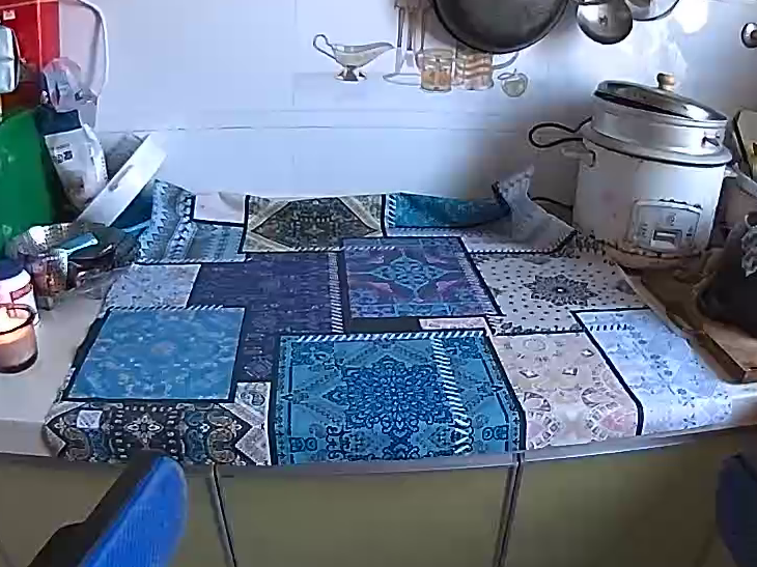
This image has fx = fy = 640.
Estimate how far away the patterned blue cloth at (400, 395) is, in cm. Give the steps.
Actual size: about 24.9 cm
Opposite edges: (272, 400), (511, 391)
Size in the image = sqrt((511 - 272)^2 + (400 - 391)^2) = 239 px
Distance = focal length * actual size / size in the image = 640 * 24.9 / 239 = 66.7 cm
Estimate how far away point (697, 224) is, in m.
0.930
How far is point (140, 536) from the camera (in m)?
0.095
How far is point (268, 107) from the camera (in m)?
0.986
